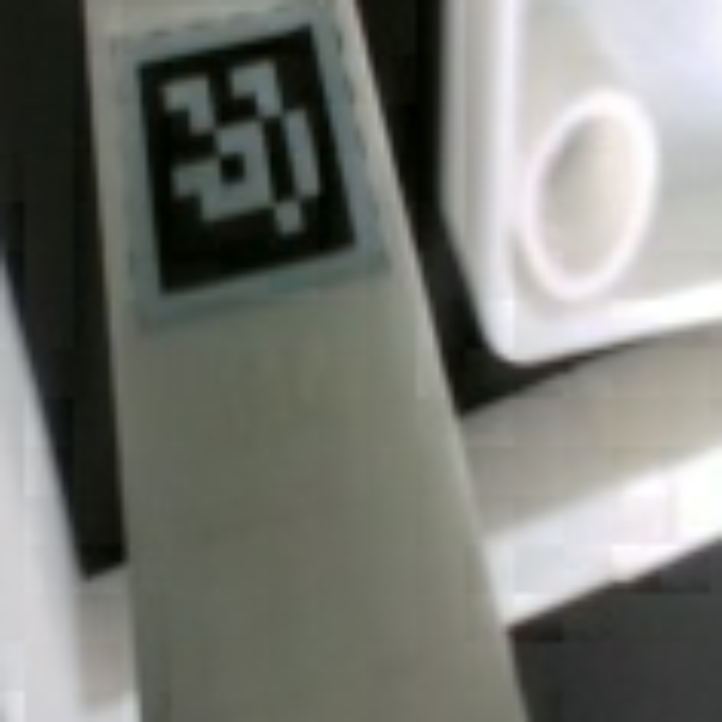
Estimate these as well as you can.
Of the surface at (486, 21) and the surface at (614, 419), which sits deeper in the scene?
The surface at (614, 419).
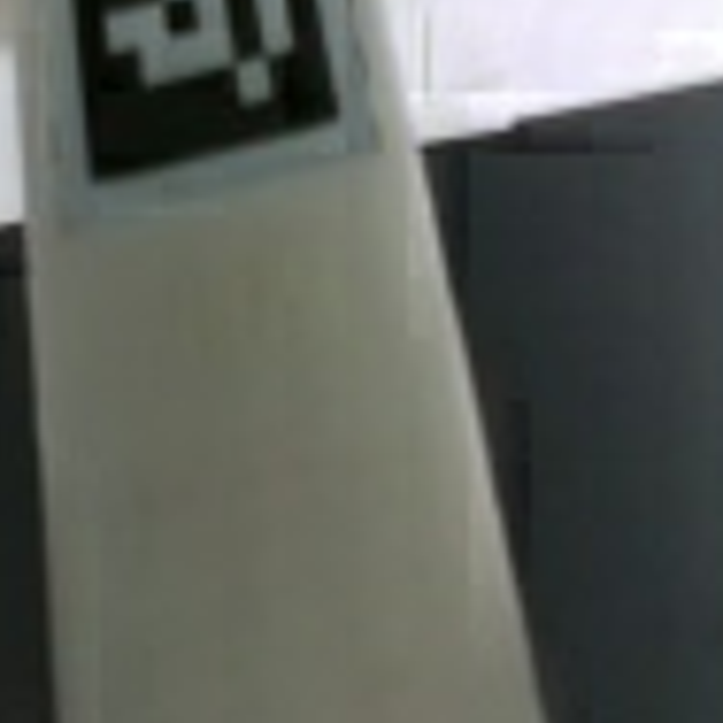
Of the surface at (65, 80) and the surface at (573, 496), which sits deeper in the scene?
The surface at (573, 496).
